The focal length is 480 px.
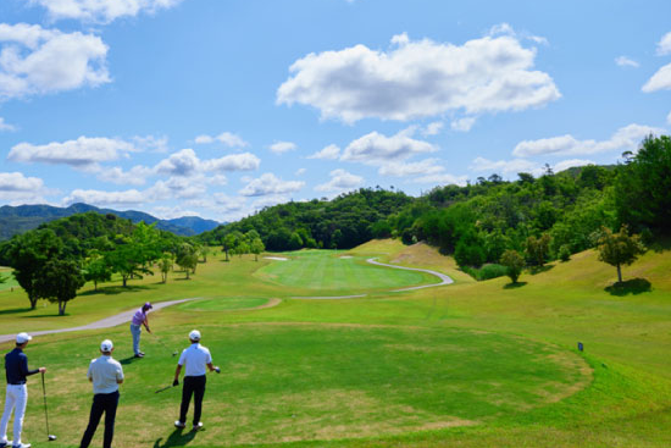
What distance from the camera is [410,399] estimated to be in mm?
13879

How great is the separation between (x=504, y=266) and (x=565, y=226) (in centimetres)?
1910

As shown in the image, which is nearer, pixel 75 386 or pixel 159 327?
pixel 75 386

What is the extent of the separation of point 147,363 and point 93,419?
323 inches

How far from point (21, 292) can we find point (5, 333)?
40.4 m

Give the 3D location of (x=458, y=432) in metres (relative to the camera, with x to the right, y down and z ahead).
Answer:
(2.58, 4.53, 11.56)

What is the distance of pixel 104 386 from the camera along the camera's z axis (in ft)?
31.9

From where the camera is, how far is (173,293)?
51.8 meters

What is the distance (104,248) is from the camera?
6720cm

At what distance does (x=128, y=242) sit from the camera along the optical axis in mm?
58866

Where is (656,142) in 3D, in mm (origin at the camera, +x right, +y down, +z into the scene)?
(36785, -9953, 59485)

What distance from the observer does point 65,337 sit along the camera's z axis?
2330 centimetres

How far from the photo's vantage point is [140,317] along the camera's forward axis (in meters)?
18.0

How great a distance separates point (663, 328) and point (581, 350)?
15367mm

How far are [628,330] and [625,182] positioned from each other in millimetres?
35171

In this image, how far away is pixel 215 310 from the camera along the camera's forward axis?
38.6 metres

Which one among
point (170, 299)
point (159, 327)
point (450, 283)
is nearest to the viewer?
point (159, 327)

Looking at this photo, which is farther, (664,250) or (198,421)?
(664,250)

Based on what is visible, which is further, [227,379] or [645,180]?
[645,180]

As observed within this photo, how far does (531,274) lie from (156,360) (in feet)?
182

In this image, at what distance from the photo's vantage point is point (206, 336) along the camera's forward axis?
22429 millimetres

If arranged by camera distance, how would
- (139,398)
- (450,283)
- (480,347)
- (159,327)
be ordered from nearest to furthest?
1. (139,398)
2. (480,347)
3. (159,327)
4. (450,283)

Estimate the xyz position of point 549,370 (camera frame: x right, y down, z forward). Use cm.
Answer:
(691, 473, 1749)
